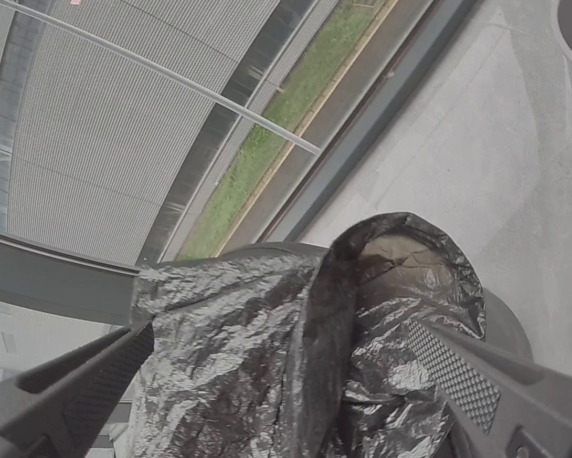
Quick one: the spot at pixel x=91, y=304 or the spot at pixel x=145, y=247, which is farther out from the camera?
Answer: the spot at pixel x=145, y=247
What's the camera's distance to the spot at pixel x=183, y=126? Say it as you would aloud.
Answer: twenty-two inches
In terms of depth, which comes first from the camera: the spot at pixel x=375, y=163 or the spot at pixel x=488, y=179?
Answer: the spot at pixel x=488, y=179
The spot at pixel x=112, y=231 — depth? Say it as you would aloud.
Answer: twenty-six inches
